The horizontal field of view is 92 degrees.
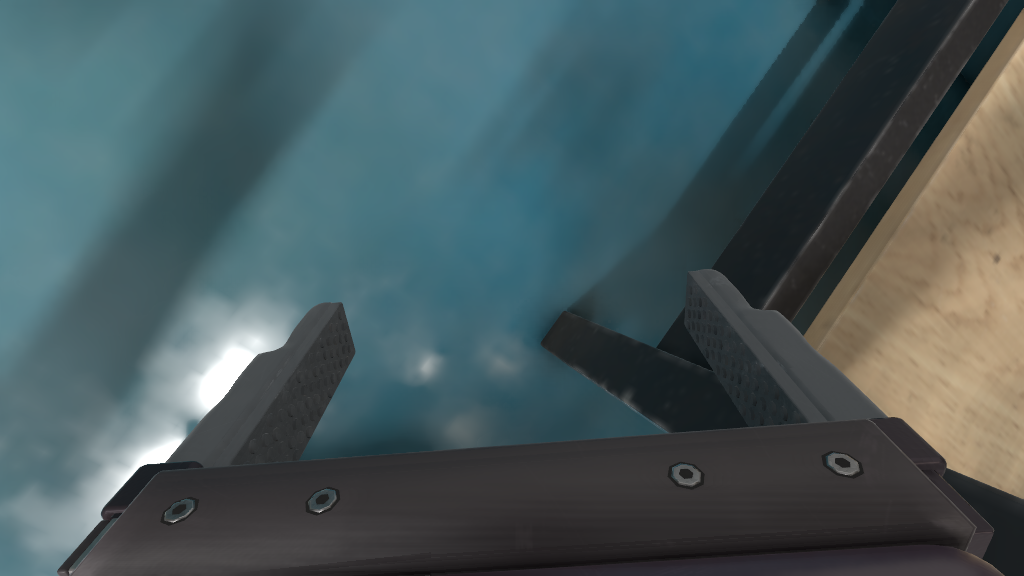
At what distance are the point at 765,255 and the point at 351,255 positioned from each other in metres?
0.337

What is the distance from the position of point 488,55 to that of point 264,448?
43.6cm

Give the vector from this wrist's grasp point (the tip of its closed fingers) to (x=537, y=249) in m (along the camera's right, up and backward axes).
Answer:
(0.025, 0.047, -0.333)

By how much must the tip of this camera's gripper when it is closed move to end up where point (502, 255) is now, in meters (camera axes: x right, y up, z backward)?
(-0.010, 0.040, -0.324)

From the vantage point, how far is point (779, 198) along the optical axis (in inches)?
13.74

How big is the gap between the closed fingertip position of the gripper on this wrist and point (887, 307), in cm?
26.6

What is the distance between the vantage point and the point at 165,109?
401 millimetres

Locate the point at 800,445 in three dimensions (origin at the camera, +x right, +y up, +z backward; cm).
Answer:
(4.1, -2.2, -7.0)

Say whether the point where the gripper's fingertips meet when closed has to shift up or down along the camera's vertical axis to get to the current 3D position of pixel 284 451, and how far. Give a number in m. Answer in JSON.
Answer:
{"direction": "down", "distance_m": 0.030}

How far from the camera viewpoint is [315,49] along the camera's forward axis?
1.393 ft

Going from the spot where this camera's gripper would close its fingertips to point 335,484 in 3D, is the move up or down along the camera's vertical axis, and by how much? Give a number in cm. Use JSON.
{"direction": "down", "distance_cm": 2.0}

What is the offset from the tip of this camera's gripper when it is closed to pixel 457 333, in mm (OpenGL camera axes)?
(-54, -36, -320)

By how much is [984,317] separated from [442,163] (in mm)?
422

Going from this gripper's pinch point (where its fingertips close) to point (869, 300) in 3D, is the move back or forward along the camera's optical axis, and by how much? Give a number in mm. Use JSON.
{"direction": "forward", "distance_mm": 133}

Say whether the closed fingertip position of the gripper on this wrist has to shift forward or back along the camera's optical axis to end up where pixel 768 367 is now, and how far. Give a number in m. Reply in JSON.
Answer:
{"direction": "back", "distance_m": 0.055}

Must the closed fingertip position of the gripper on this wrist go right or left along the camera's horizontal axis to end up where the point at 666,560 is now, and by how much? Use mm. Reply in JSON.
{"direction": "right", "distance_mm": 17}

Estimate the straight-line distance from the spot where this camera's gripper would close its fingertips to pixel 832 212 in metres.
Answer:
0.245

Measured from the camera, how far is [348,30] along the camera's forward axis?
1.410 ft

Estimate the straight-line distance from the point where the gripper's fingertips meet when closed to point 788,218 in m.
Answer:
0.251

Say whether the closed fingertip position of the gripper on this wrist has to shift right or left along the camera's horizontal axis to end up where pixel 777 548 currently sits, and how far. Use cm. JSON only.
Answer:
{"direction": "right", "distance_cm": 3.0}
